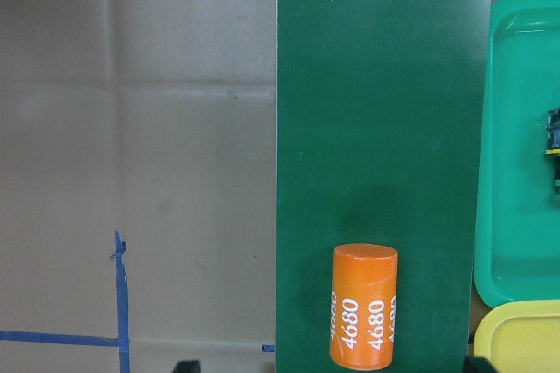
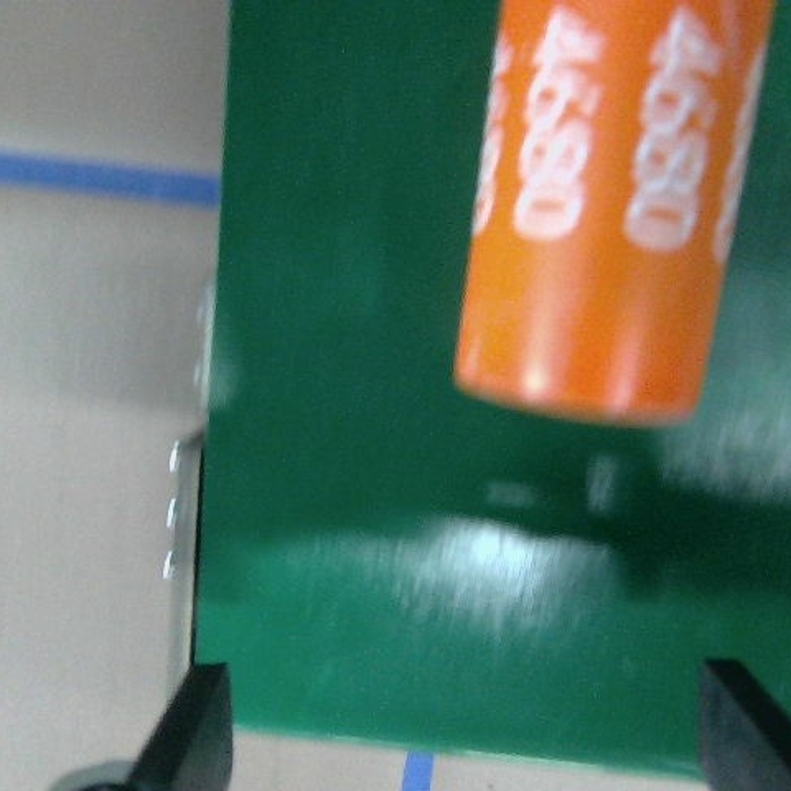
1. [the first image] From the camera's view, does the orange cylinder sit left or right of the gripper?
right
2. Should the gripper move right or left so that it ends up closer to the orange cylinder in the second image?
right
